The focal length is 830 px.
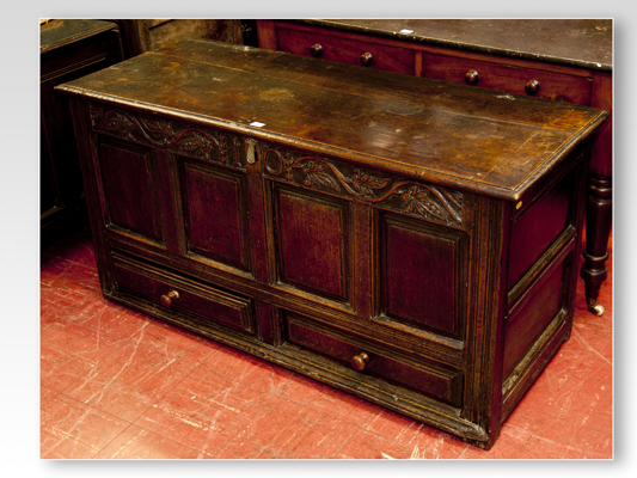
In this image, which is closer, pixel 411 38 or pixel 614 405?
pixel 614 405

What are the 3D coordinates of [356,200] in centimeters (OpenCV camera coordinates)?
(12, -12, 254)

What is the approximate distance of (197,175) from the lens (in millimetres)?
2912

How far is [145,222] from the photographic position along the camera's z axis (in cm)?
317

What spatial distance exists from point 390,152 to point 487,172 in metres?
0.30

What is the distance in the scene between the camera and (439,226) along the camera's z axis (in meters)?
2.42

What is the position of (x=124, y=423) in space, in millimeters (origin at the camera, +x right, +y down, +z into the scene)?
(-658, 628, 2831)

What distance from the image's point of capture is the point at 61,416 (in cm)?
287

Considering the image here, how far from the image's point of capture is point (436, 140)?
2.53m

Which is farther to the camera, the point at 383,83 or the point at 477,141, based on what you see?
the point at 383,83

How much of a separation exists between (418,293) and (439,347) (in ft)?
0.61

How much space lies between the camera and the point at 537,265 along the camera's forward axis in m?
2.68

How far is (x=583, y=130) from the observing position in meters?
2.54

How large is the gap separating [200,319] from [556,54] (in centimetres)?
165

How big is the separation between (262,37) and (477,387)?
1.86 metres

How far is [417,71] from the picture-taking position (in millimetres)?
3258

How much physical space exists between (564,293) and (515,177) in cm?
91

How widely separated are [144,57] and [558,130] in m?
1.65

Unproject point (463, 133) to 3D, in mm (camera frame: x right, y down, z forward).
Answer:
(448, -328, 2568)

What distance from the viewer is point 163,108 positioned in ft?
9.29

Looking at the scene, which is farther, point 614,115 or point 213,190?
point 213,190
